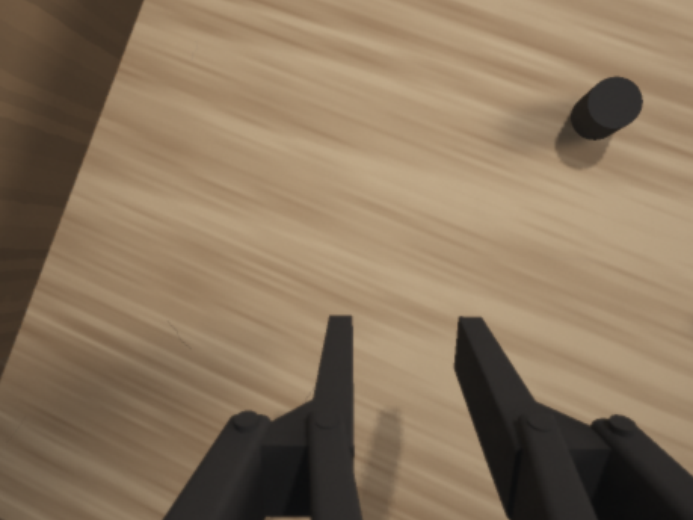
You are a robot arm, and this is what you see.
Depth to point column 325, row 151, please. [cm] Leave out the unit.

20.4

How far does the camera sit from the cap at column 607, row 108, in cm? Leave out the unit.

17.1

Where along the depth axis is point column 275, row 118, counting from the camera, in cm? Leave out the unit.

20.6

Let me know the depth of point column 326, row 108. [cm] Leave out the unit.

20.3

